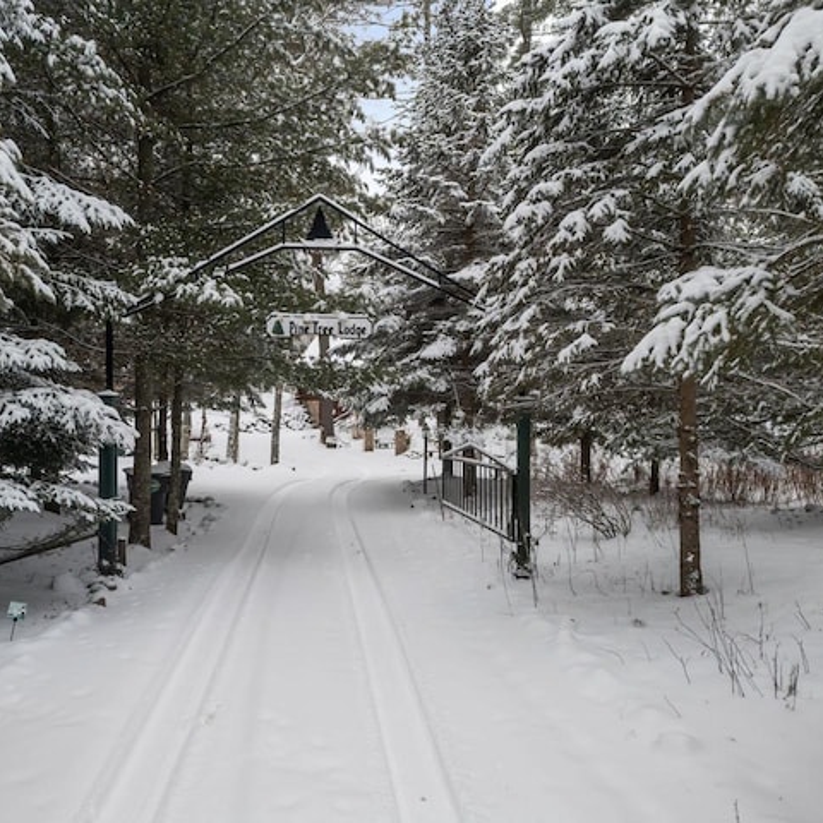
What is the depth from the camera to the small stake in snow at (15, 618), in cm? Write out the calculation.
Edge pixels: (12, 601), (12, 641)
Actual size across the line of sight ~ 35.5 cm
Apparent size = 641 - 601 = 40 px
Focal length ~ 630 px
Depth = focal length * actual size / apparent size = 630 * 35.5 / 40 = 559.1 cm
